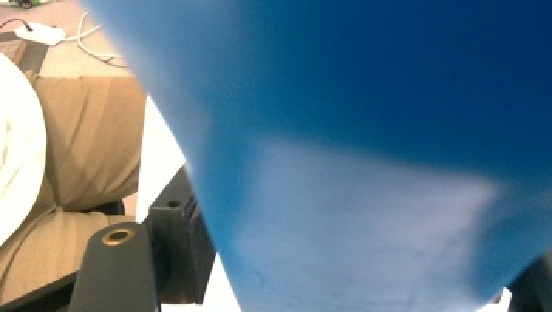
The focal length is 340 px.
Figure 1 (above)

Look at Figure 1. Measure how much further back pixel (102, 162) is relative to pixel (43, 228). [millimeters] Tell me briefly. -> 91 millimetres farther.
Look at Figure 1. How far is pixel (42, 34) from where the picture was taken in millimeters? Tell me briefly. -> It's 1298 millimetres away.
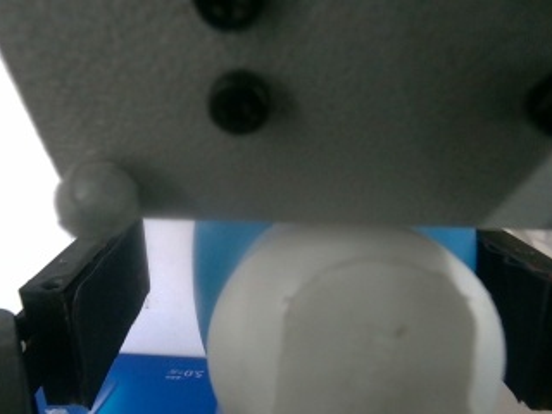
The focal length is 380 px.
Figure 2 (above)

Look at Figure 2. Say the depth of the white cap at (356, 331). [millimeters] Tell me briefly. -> I'd say 59 millimetres.
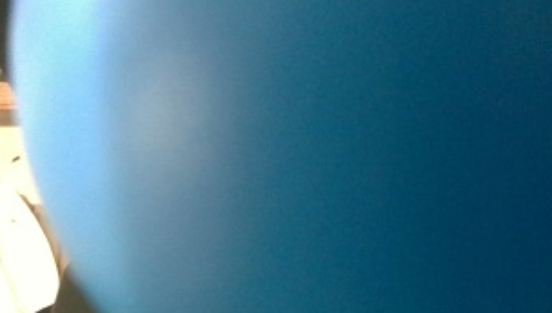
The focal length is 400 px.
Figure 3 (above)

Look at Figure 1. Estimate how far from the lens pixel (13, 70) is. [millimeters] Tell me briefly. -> Its depth is about 368 millimetres.
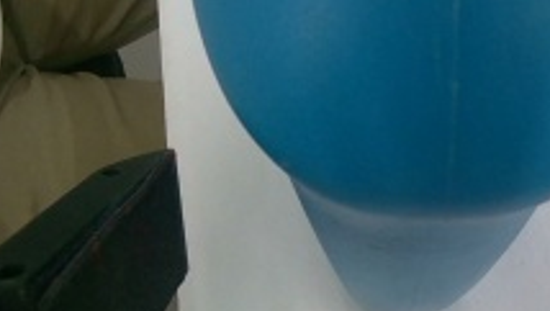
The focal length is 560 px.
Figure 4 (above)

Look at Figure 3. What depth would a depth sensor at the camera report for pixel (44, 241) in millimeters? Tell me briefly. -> 390 millimetres, roughly.
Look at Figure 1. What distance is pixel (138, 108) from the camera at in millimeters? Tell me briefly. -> Maybe 421 millimetres.
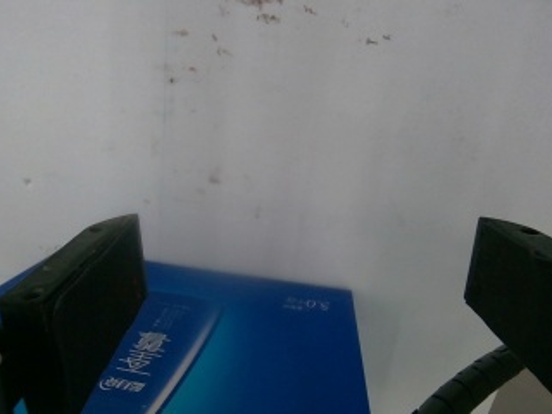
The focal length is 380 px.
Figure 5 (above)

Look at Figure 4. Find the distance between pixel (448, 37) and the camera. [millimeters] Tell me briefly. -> It's roughly 44 millimetres from the lens.
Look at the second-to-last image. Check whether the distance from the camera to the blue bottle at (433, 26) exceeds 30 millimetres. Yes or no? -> Yes
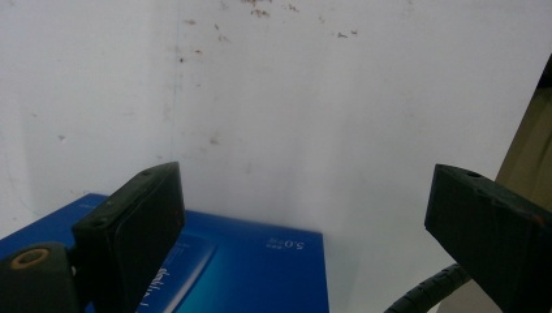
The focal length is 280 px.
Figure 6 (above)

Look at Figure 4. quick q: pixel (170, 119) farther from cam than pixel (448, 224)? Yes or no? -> Yes
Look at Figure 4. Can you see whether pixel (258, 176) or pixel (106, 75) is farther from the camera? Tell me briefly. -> Pixel (106, 75) lies farther out.
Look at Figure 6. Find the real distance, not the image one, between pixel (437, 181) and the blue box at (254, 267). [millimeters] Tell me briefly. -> Approximately 170 millimetres.
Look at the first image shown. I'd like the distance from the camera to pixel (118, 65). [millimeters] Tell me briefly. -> Estimated at 1195 millimetres.
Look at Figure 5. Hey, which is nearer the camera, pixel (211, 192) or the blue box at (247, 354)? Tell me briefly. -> The blue box at (247, 354), by the look of it.
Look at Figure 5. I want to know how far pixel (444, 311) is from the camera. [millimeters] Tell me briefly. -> Roughly 298 millimetres.
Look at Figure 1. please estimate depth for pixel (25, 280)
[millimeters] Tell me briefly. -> Estimated at 259 millimetres.
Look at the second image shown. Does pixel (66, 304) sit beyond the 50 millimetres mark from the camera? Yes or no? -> Yes
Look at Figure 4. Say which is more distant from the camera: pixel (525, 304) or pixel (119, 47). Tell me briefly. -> Pixel (119, 47) lies farther out.
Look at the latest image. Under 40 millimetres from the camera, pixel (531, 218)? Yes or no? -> No
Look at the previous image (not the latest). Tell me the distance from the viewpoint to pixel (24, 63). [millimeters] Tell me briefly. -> The depth is 267 millimetres.
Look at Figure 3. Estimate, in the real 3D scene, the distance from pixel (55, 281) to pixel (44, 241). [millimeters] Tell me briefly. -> It's about 46 millimetres.
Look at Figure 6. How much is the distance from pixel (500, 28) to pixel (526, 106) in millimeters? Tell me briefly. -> That's roughly 69 millimetres.
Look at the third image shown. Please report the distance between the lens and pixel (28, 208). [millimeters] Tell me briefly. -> 408 millimetres or so.
